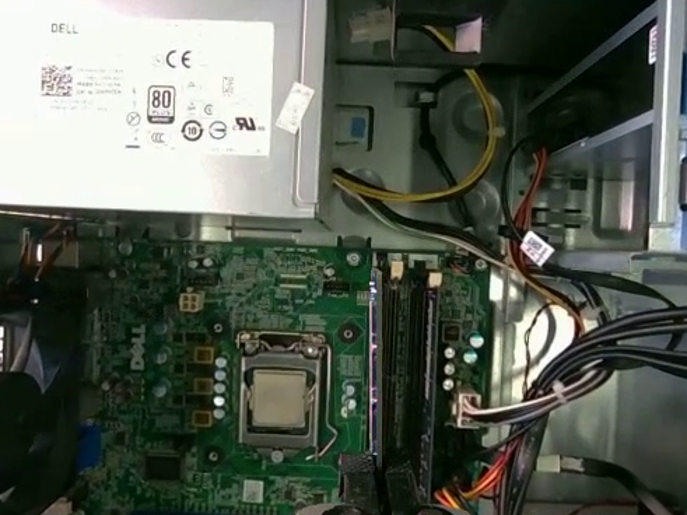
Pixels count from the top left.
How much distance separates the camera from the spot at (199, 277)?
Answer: Depth: 31.8 cm.
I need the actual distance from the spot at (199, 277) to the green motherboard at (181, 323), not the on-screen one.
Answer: Estimated: 2.9 cm.
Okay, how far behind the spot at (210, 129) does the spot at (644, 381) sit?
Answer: It's 15.7 cm deeper.
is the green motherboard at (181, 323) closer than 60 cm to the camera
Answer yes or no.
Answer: yes
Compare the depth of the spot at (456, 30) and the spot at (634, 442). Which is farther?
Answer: I think the spot at (634, 442).
